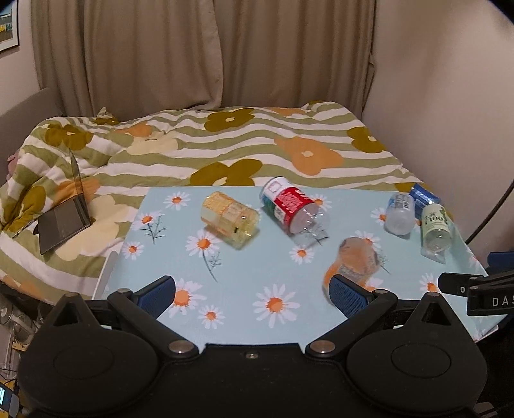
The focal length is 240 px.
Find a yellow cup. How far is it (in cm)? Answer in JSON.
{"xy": [229, 219], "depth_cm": 35.6}
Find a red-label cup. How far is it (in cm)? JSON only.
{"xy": [292, 209], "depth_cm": 37.2}
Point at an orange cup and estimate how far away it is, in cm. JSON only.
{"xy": [355, 259], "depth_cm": 26.3}
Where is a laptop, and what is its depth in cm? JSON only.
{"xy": [64, 219], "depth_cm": 65.4}
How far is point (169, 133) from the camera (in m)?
1.041
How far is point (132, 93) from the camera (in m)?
1.224
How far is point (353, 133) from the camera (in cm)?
107.2
